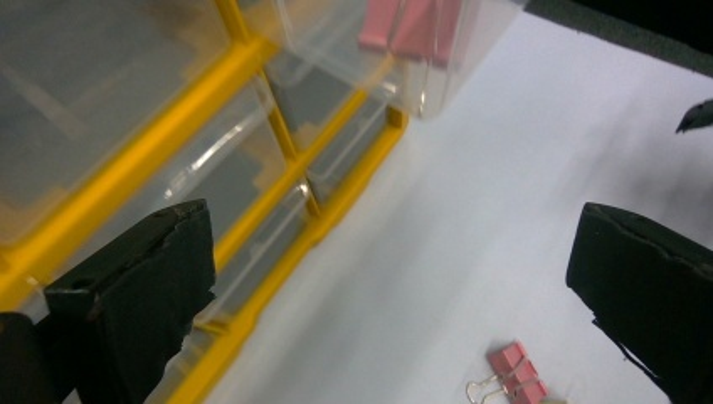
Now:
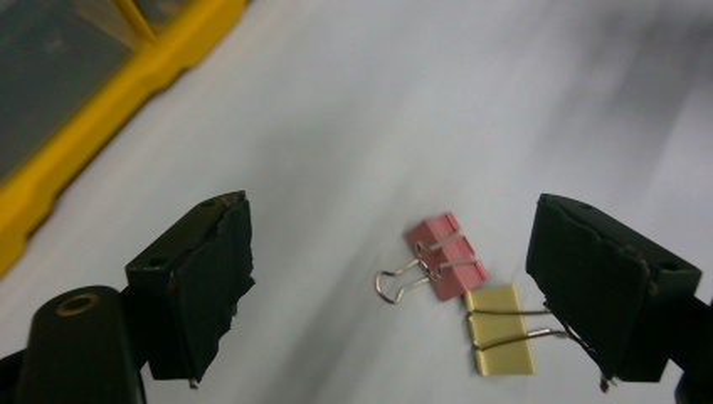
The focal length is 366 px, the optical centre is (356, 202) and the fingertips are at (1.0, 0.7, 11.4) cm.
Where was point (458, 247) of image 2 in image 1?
[525, 369]
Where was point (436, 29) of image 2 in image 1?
[506, 193]
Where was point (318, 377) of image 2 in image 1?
out of view
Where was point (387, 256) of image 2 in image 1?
[475, 370]
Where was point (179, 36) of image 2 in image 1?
[333, 210]
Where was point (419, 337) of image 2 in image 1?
out of view
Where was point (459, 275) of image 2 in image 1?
[528, 394]
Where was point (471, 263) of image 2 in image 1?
[535, 382]
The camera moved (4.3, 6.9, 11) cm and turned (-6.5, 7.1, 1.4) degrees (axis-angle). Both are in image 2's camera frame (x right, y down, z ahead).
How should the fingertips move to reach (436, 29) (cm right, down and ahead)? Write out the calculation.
Same point in image 1: (506, 193)
Lens distortion: small
With the camera's turn undone = (506, 193) rotated by (6.5, -7.1, -1.4) degrees = (456, 149)
Disparity in y = 149 - 29 = 120 px
Pixels from centre = 149 - 202 = -53 px
Depth = (focal length × move down - pixels from centre × move ahead) / disparity = (366 × 6.9 - (-53) × 11) / 120 = (2525.4 - (-583)) / 120 = 3108.4 / 120 = 25.9 cm
Right of the camera = (x - centre x) × depth / focal length = (436 - 356) × 25.9 / 366 = 5.7 cm
Down from the camera = (y - centre y) × depth / focal length = (29 - 202) × 25.9 / 366 = -12.2 cm
From the fingertips = (right, down, depth) - fingertips = (5.7, -12.2, 25.9) - (1.0, 0.7, 11.4) = (4.7, -12.9, 14.5) cm
Between the fingers? no
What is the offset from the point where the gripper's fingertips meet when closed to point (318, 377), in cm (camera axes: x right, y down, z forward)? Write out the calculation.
Same point in image 1: out of view, so can't triangulate
Estimated depth ≈ 18.1 cm
Right of the camera = (x - centre x) × depth / focal length = (318 - 356) × 18.1 / 366 = -1.9 cm
Down from the camera = (y - centre y) × depth / focal length = (377 - 202) × 18.1 / 366 = 8.7 cm
From the fingertips = (right, down, depth) - fingertips = (-1.9, 8.7, 18.1) - (1.0, 0.7, 11.4) = (-2.9, 8.0, 6.7) cm
Between the fingers? no
